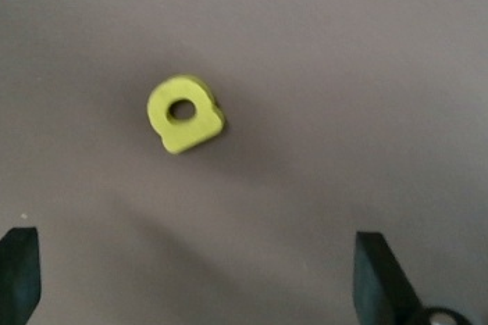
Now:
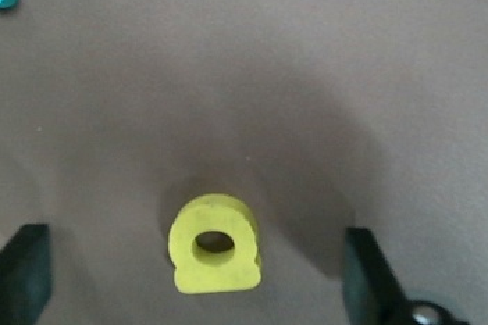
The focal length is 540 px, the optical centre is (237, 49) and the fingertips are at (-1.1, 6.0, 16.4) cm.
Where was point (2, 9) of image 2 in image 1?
out of view
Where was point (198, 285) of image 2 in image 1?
[180, 143]
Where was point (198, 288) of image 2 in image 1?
[181, 145]
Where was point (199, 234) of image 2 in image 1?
[170, 104]
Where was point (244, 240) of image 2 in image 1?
[200, 99]
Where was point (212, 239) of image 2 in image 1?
[183, 110]
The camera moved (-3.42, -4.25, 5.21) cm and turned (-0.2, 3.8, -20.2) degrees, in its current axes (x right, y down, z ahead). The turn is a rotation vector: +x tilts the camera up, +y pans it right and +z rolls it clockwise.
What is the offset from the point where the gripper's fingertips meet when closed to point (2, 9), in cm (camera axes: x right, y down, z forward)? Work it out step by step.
Same point in image 1: out of view, so can't triangulate
Depth ~ 15.2 cm
Right of the camera = (x - centre x) * depth / focal length = (2 - 237) * 15.2 / 540 = -6.6 cm
Down from the camera = (y - centre y) * depth / focal length = (9 - 49) * 15.2 / 540 = -1.1 cm
From the fingertips = (right, down, depth) - fingertips = (-6.6, -1.1, 15.2) - (-1.1, 6.0, 16.4) = (-5.5, -7.1, -1.2) cm
Between the fingers? no
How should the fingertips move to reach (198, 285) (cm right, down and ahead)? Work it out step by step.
Same point in image 1: (180, 143)
Lens distortion: small
Without the rotation = (180, 143) rotated by (0.2, -3.8, 20.2) degrees = (115, 110)
Disparity in y = 110 - 285 = -175 px
Pixels from centre = 110 - 49 = 61 px
Depth = (focal length * move down - pixels from centre * move ahead) / disparity = (540 * (-4.25) - 61 * 5.21) / (-175) = (-2295 - 317.81) / (-175) = -2612.81 / (-175) = 14.9 cm
Right of the camera = (x - centre x) * depth / focal length = (198 - 237) * 14.9 / 540 = -1.1 cm
Down from the camera = (y - centre y) * depth / focal length = (285 - 49) * 14.9 / 540 = 6.5 cm
From the fingertips = (right, down, depth) - fingertips = (-1.1, 6.5, 14.9) - (-1.1, 6.0, 16.4) = (0.0, 0.5, -1.5) cm
Between the fingers? yes
